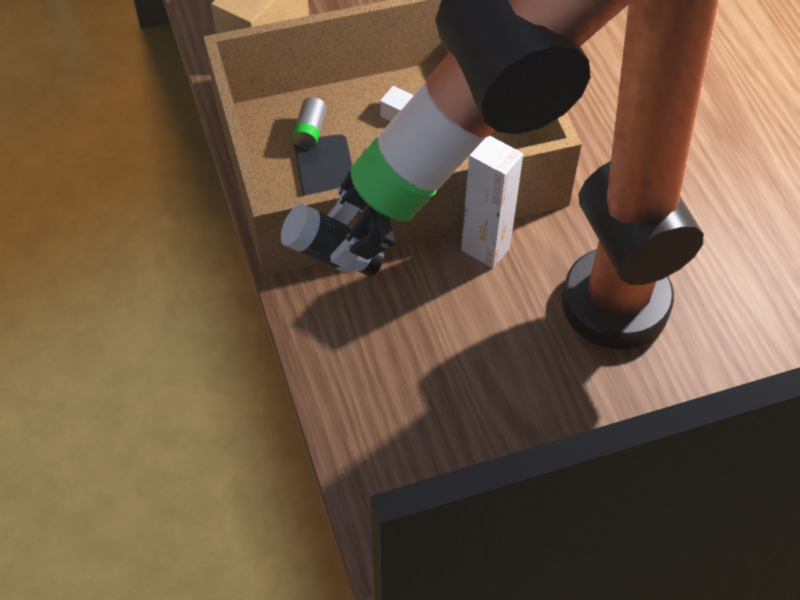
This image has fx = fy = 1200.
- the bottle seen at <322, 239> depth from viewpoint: 1.12 m
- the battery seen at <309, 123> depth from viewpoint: 1.55 m
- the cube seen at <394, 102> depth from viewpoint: 1.58 m
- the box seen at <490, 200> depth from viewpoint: 1.38 m
